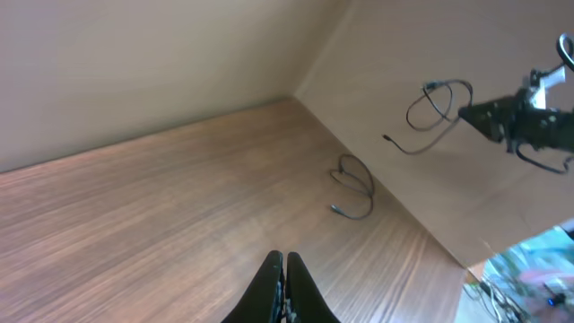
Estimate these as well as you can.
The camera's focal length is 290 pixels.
> Of the spot at pixel (280, 71) and the spot at pixel (218, 39), which one is farther from the camera?
The spot at pixel (280, 71)
> What is the direct line distance between the spot at pixel (338, 174) and the spot at pixel (104, 164) (cm)?
Approximately 60.4 centimetres
> From the spot at pixel (218, 39), how far is the spot at pixel (455, 94) (cm)?
Approximately 60.0 centimetres
> Need to know if the spot at pixel (104, 164) is further from the camera than the spot at pixel (455, 94). Write 1 for yes and 0 for no.
0
> Can you tell me whether the spot at pixel (238, 152) or the spot at pixel (479, 305) is closer to the camera?
The spot at pixel (238, 152)
> The spot at pixel (338, 174) closer than 200 centimetres to the lens? Write 1 for yes and 0 for no.
1
